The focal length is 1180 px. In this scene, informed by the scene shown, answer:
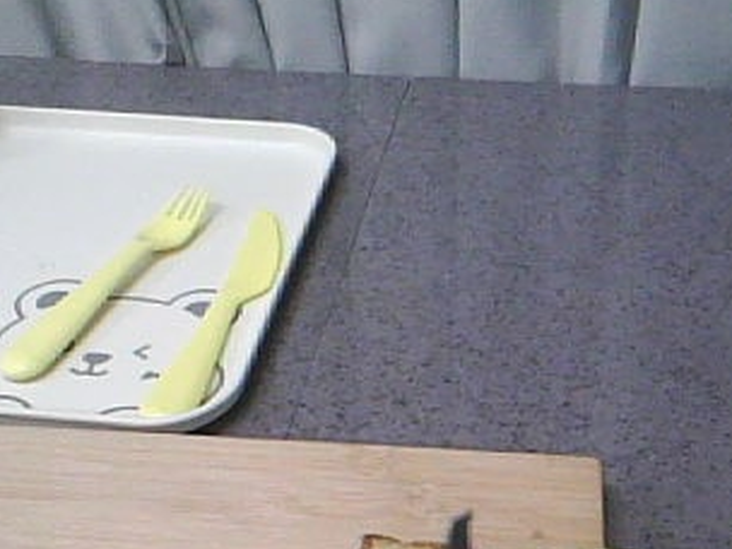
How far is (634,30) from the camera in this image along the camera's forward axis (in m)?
0.731

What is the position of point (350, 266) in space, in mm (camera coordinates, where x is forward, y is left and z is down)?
(575, 8, -4)

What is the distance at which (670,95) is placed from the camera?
28.71 inches

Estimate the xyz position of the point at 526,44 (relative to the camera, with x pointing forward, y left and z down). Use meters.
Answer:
(0.742, -0.100, -0.142)

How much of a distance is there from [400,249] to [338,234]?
3.4cm

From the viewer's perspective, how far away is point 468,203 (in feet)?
2.048

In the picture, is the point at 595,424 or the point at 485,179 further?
the point at 485,179

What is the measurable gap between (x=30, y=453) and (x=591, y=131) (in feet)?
1.269

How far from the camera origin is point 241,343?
512 mm

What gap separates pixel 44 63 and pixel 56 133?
0.391ft

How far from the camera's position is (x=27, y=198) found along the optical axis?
63.0cm

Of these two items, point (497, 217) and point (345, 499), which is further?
point (497, 217)

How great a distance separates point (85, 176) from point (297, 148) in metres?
0.115

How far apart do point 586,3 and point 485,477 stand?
388 millimetres

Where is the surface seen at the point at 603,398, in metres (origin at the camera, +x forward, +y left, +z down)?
(0.485, -0.098, 0.051)

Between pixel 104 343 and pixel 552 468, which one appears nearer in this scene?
pixel 552 468

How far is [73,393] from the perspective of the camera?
490 mm

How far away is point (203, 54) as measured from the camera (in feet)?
2.569

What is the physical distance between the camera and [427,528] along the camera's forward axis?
40.2cm

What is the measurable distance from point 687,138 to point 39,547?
17.26 inches

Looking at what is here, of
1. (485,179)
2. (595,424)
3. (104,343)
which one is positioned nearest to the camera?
(595,424)

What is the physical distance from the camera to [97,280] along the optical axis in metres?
0.548

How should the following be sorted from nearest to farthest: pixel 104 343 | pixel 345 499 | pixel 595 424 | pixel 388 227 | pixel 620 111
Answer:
pixel 345 499 → pixel 595 424 → pixel 104 343 → pixel 388 227 → pixel 620 111
